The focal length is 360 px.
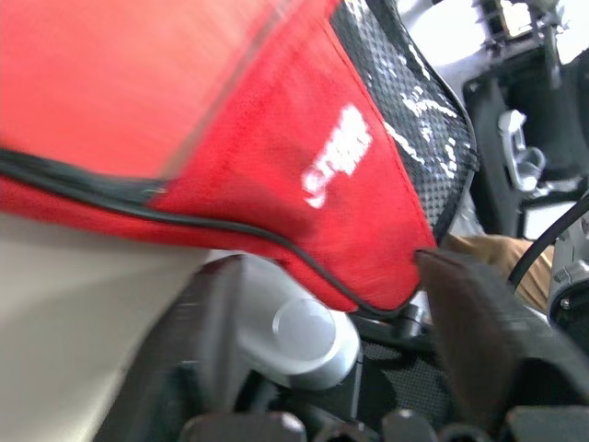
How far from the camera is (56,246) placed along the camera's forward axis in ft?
0.314

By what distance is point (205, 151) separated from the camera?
9.9cm

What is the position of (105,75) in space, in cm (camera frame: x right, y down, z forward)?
(-5.0, -3.9, 9.3)

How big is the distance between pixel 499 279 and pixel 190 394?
0.219 feet

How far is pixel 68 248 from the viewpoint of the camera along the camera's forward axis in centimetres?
9.8

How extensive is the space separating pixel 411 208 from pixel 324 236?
5.5 cm

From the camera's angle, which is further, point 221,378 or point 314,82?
point 314,82

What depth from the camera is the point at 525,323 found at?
6.6 centimetres

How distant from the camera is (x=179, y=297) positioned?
0.079m

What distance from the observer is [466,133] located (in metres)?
0.201

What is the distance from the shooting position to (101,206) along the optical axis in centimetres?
8.9

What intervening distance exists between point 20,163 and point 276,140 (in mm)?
66

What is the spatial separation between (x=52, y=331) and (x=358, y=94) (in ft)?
0.415

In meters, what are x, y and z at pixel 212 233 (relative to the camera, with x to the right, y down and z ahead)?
(-0.024, 0.003, 0.104)

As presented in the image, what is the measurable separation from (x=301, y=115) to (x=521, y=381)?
0.092 m

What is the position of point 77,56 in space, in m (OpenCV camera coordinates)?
(-0.055, -0.043, 0.090)

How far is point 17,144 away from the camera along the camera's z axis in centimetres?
8.2

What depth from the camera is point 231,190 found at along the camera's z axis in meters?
0.103

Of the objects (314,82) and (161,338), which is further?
(314,82)

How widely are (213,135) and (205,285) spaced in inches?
1.64
